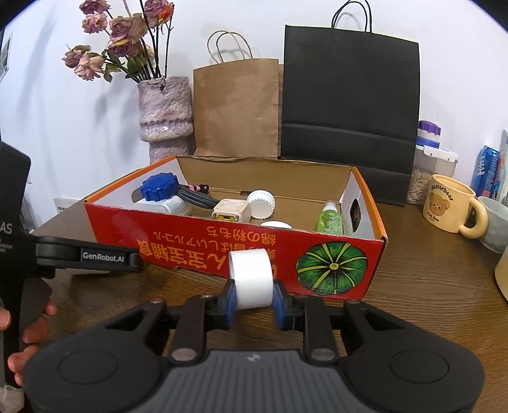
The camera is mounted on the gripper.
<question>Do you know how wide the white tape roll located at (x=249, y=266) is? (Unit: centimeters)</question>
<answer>Roughly 2.2 cm</answer>
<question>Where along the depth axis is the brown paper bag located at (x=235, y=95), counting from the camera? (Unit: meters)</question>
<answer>Roughly 0.440 m</answer>
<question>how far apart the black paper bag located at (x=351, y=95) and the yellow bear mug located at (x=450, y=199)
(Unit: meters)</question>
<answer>Roughly 0.247 m</answer>
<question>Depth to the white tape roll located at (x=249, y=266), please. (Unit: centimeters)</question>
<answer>Roughly 14.1 cm</answer>
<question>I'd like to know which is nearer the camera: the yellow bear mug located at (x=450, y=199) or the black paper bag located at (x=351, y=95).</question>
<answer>The yellow bear mug</answer>
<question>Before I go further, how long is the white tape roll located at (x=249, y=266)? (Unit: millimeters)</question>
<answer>Roughly 37 mm</answer>
